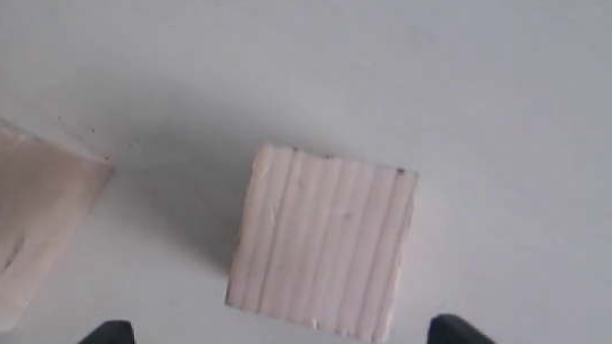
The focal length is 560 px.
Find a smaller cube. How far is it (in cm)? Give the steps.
Location: (324, 240)
Endpoints: (305, 325), (337, 156)
Apparent span = √((337 - 305)² + (325 - 156)²) = 172 px
True span ≈ 5.0 cm
Distance = focal length × true span / apparent span = 560 × 5.0 / 172 = 16.3 cm
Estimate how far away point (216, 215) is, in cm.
22.0
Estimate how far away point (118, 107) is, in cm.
23.1
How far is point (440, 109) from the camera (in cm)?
20.9
